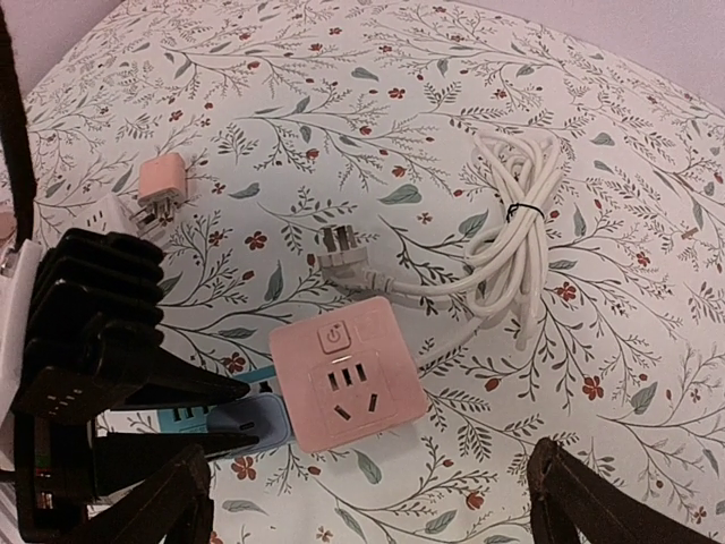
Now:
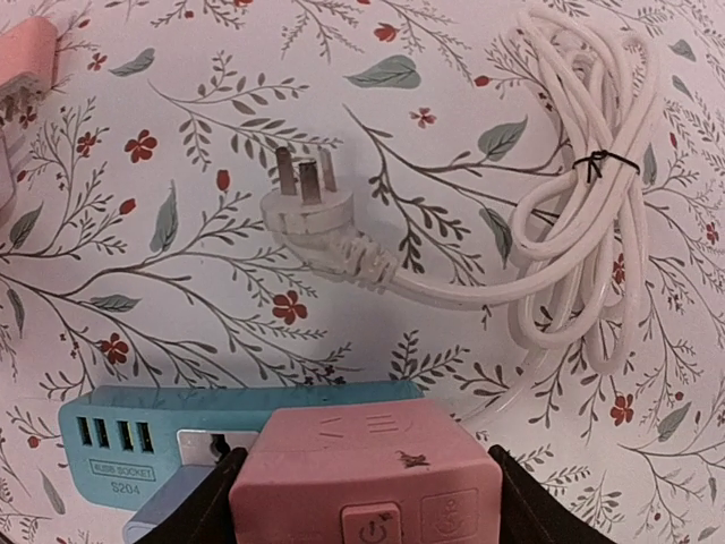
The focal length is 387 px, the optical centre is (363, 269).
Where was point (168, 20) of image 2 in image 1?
[265, 166]
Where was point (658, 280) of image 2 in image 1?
[600, 296]
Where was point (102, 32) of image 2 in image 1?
[219, 169]
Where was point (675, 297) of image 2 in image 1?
[618, 306]
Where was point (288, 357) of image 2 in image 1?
hidden
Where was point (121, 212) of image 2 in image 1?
[244, 278]
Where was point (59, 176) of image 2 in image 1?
[195, 256]
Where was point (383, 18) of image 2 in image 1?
[396, 163]
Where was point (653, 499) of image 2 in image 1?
[648, 466]
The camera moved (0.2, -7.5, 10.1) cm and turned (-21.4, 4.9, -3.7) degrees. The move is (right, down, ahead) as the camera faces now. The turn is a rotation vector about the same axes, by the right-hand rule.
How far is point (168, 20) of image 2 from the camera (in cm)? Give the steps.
Same point in image 1: (265, 166)
Lens distortion: too large to triangulate
Depth ≈ 15.8 cm
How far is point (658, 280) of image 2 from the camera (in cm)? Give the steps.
Same point in image 1: (600, 296)
Lens distortion: too large to triangulate
Depth ≈ 16.9 cm
